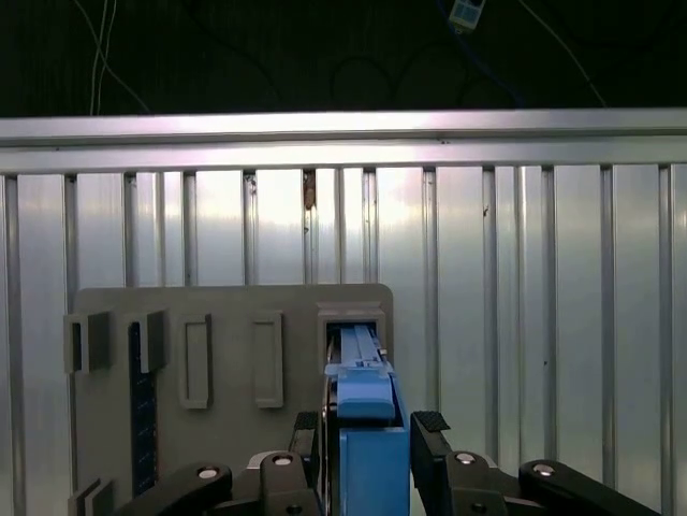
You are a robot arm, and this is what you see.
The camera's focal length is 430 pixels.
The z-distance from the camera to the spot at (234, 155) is 284 millimeters.
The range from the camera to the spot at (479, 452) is 286 millimeters.
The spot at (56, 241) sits 283 millimeters from the camera.
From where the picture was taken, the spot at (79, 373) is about 276 millimeters away.
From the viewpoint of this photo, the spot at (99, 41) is 1126 millimeters away.
